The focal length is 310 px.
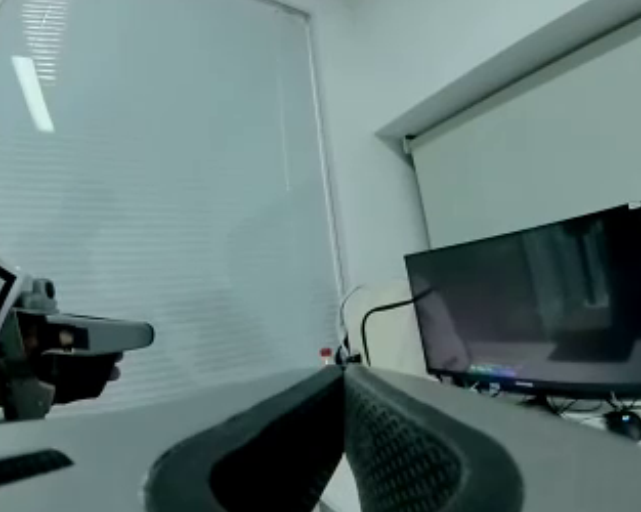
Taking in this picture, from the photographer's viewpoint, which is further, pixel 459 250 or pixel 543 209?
pixel 543 209

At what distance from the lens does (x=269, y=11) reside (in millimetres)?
1081

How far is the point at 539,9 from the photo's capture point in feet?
1.987

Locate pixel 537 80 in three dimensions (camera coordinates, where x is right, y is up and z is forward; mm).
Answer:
(714, 562, 775)

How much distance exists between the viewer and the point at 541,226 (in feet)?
1.821

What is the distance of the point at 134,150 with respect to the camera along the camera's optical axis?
30.39 inches

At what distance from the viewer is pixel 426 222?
1241 mm

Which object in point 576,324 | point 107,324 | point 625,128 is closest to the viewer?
point 107,324

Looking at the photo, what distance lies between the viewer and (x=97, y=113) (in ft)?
2.359

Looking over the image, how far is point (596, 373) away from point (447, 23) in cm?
118.2

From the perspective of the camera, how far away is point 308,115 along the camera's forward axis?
44.12 inches

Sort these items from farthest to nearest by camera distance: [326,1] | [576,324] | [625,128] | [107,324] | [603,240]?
[326,1] > [625,128] > [576,324] > [603,240] > [107,324]

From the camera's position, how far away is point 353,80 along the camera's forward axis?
124.1cm

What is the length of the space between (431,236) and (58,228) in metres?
1.251

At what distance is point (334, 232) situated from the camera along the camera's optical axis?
109.3 cm

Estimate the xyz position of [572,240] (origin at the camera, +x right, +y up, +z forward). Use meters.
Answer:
(0.497, 0.017, 0.504)

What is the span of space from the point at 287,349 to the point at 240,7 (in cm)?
130.8

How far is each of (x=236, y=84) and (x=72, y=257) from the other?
0.744 meters

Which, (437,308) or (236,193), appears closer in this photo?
(437,308)

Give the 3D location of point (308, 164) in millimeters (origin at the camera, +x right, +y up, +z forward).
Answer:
(-47, 329, 1087)

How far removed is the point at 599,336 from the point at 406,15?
1333 millimetres

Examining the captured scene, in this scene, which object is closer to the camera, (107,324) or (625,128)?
(107,324)

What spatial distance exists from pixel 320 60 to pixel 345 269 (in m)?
0.883
